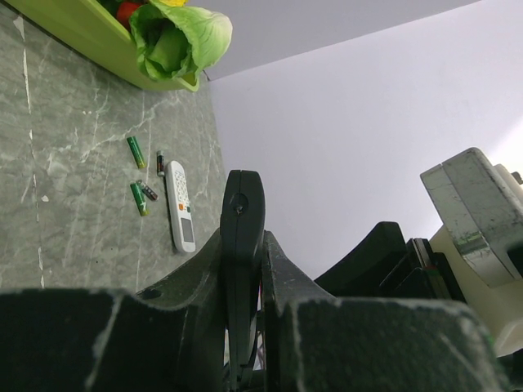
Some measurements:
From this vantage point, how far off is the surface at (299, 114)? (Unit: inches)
Approximately 35.1 in.
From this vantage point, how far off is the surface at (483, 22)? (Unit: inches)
Approximately 32.6 in.
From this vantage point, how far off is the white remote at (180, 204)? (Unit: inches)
Approximately 18.9 in.
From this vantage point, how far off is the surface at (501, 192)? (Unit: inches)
Approximately 4.2 in.
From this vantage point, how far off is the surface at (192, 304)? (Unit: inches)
Approximately 2.6 in.
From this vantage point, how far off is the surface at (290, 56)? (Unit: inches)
Approximately 36.4 in.
